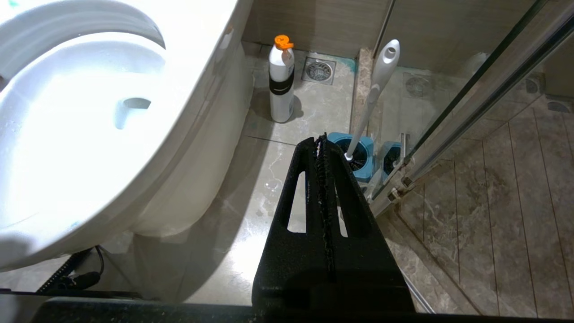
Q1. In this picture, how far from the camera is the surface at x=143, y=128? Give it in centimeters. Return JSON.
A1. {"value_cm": 35.7}

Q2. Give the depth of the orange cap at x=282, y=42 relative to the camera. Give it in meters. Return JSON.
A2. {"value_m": 0.607}

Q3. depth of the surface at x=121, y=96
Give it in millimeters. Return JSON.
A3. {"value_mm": 578}

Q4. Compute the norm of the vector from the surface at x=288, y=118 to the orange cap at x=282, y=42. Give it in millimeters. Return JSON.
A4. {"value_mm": 277}

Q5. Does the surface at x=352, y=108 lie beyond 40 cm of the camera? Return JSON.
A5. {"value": true}

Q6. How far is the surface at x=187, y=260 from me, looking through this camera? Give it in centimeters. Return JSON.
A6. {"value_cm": 67.4}

